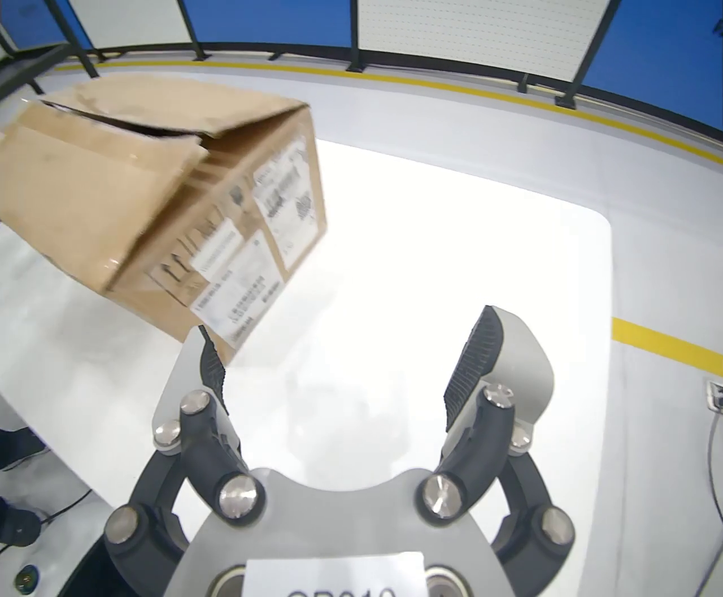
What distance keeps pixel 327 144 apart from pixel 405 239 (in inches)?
10.28

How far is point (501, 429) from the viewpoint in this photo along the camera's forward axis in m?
0.067

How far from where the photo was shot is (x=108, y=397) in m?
0.292

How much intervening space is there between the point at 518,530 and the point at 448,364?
0.229 metres

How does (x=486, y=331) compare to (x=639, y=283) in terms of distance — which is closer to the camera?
(x=486, y=331)

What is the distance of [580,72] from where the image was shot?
150.5 centimetres

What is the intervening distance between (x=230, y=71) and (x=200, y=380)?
2.981 metres

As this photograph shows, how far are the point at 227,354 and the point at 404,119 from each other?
6.088ft

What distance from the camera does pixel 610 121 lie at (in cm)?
153.6

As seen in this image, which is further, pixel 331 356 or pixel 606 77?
pixel 606 77

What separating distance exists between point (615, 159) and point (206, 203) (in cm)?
210.1

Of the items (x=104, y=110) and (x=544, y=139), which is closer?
(x=104, y=110)

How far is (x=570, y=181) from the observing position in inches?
51.45

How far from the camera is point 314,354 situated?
30.4cm

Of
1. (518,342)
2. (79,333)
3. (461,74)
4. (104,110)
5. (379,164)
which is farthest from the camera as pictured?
(461,74)

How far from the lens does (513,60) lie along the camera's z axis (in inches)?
63.32

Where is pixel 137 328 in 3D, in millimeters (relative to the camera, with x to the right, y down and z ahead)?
(-260, 34, 329)

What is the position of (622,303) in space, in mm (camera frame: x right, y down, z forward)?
(1041, 10, 976)

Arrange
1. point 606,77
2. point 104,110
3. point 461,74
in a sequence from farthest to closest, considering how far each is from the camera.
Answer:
point 461,74, point 606,77, point 104,110

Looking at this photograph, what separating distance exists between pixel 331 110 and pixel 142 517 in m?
2.122

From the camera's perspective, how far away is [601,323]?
0.977 feet

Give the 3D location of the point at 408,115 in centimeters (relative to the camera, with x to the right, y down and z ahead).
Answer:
(36.2, -116.8, 166.3)

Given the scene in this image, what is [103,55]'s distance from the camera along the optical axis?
2.568 m
